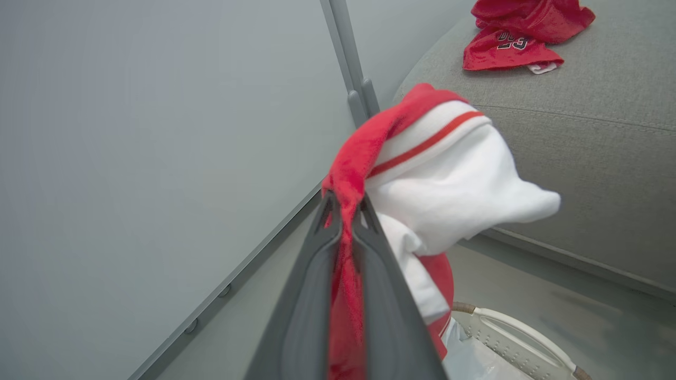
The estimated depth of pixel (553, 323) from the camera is 42 cm.
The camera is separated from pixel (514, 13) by 34 cm.
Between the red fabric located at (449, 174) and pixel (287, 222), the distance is 62 cm.
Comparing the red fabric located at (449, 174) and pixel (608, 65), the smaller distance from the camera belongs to the red fabric located at (449, 174).
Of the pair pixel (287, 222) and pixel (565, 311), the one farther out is pixel (287, 222).
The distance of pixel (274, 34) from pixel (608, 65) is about 53 cm.
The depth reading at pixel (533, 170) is 33 cm.
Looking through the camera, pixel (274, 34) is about 51 cm away.
